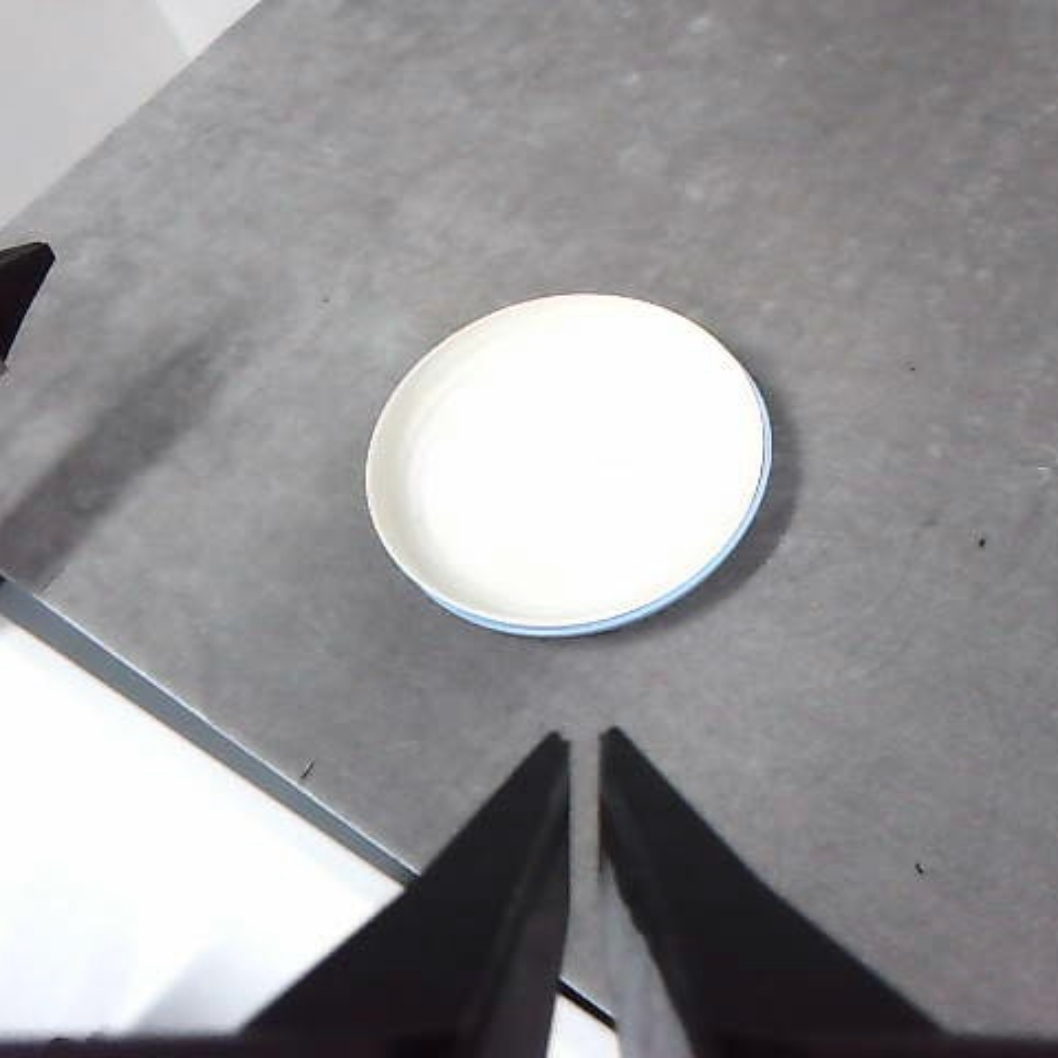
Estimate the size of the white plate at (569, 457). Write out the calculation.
Real size: about 19.4 cm
Opposite edges: (435, 596), (702, 330)
Size in the image = sqrt((702 - 435)^2 + (596 - 330)^2) = 377 px
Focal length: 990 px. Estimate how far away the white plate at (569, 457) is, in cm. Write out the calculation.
Depth = focal length * real size / size in the image = 990 * 19.4 / 377 = 50.9 cm
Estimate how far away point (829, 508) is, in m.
0.477
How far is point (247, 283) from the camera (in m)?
0.674
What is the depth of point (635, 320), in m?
0.539
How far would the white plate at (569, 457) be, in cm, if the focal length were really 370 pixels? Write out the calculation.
Depth = focal length * real size / size in the image = 370 * 19.4 / 377 = 19.0 cm
